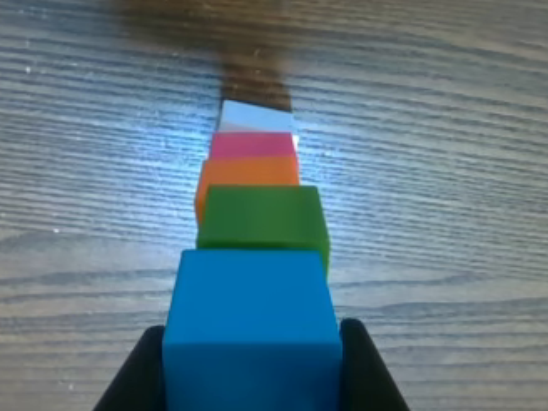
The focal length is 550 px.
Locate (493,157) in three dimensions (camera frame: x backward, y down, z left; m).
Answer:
(-0.212, -0.018, -0.082)

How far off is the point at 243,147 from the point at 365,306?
0.11m

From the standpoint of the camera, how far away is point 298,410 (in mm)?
83

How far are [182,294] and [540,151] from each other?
0.17 m

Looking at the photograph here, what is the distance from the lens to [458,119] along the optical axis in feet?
0.67

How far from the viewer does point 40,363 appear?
0.800 ft

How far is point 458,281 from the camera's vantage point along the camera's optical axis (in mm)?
235

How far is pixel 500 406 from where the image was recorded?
0.27 m

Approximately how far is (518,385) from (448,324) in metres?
0.05

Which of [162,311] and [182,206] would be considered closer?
[182,206]

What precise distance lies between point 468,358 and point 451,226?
6.9cm

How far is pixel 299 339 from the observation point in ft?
0.27

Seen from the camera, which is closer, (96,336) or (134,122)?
(134,122)

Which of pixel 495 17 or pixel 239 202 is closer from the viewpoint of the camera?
pixel 239 202

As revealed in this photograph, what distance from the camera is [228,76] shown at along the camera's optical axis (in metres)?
0.19

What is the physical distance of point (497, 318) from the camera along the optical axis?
0.24 metres

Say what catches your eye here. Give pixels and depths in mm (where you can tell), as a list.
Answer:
- white cube [251, 116]: 193 mm
- green cube [264, 218]: 113 mm
- orange cube [243, 174]
- blue cube [251, 363]: 82 mm

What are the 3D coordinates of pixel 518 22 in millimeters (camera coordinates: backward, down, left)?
(-191, -63, -83)
